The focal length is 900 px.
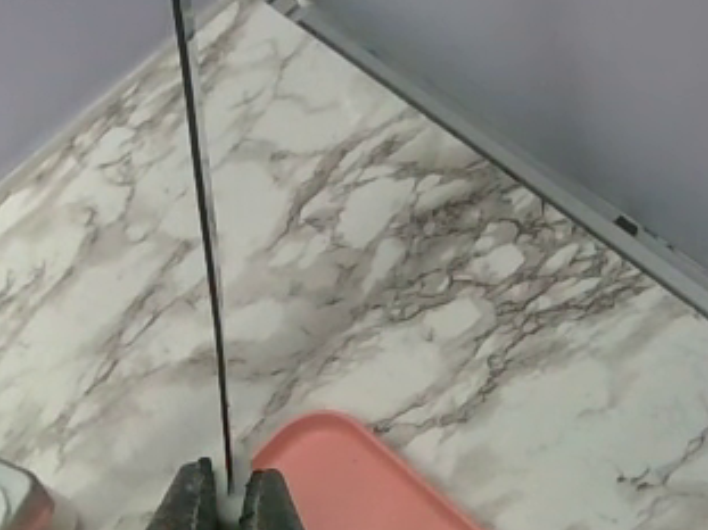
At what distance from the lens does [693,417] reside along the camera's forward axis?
43.1 cm

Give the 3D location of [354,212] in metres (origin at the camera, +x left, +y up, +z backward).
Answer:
(0.001, 0.032, -0.578)

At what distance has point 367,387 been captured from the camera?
500 millimetres

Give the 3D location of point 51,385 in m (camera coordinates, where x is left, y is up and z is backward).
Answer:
(0.204, -0.081, -0.583)

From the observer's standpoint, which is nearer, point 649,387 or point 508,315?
point 649,387

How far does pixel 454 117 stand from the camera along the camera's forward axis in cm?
61.7

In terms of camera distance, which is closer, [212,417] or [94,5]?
[212,417]

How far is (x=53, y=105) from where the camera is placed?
74.0cm

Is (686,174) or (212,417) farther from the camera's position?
(212,417)

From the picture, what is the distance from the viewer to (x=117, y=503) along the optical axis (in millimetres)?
510

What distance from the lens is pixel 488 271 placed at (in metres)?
0.517

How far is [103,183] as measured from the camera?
0.684 metres

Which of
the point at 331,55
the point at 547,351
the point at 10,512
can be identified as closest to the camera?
the point at 10,512

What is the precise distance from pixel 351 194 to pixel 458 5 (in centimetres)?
12.9

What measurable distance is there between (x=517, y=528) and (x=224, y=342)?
0.218m

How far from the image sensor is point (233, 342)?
55.1cm

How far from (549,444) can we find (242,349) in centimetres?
19.7

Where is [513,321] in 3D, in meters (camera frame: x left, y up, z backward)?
(-0.086, -0.032, -0.494)

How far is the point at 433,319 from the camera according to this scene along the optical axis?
51.1cm

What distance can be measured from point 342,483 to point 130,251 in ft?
0.842

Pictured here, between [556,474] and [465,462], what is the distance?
0.046 metres

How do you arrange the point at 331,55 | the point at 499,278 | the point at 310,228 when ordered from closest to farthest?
1. the point at 499,278
2. the point at 310,228
3. the point at 331,55

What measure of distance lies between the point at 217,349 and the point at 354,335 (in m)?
0.085
